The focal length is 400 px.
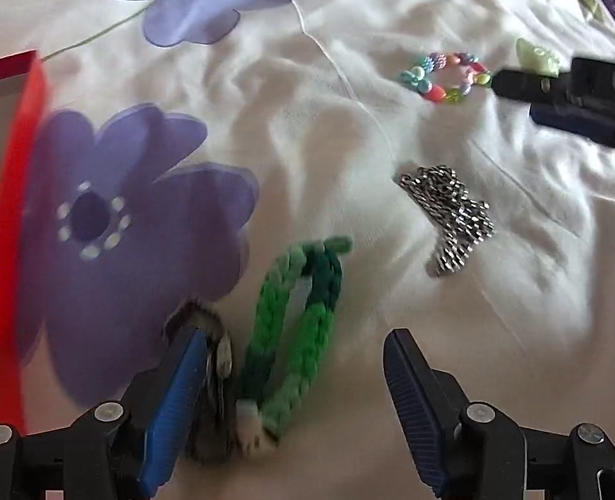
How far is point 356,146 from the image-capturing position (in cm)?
20.6

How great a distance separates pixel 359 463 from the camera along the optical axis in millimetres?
129

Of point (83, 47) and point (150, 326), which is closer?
point (150, 326)

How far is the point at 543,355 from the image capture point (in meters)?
0.150

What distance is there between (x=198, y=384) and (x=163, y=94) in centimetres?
18.1

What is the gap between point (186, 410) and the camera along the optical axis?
0.093 metres

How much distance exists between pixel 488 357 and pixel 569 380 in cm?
4.5

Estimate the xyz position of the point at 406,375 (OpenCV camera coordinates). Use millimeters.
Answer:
(25, 32, 97)

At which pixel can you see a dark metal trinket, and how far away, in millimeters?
[216, 418], 138 millimeters

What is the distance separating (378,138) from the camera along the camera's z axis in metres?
0.212

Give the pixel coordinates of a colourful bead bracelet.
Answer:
(445,75)

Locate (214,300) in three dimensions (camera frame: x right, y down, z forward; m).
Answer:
(-0.039, 0.022, 0.165)

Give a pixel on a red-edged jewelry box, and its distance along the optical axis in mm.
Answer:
(11, 225), 136 mm

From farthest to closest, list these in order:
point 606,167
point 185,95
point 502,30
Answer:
point 502,30, point 606,167, point 185,95

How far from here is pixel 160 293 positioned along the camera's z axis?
162 millimetres

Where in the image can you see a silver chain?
(454,218)

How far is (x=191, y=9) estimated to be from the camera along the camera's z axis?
9.61 inches

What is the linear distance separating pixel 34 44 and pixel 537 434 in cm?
32.2

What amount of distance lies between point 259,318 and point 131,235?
7.3 centimetres

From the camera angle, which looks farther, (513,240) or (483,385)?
(513,240)

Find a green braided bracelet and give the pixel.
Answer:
(294, 325)

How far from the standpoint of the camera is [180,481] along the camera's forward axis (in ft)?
0.416
